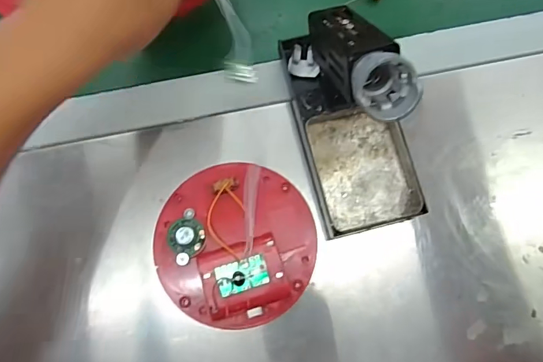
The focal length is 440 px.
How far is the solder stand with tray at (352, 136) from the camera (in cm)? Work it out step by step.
Edges: (331, 7), (386, 225)
Actual span ≈ 15.8 cm
Span in the image = √((386 - 331)² + (225 - 7)²) = 225 px
Depth = focal length × actual span / span in the image = 440 × 15.8 / 225 = 30.9 cm
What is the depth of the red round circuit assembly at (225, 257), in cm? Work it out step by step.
Edges: (235, 163), (235, 330)
Actual span ≈ 12.6 cm
Span in the image = 330 - 163 = 167 px
Depth = focal length × actual span / span in the image = 440 × 12.6 / 167 = 33.2 cm
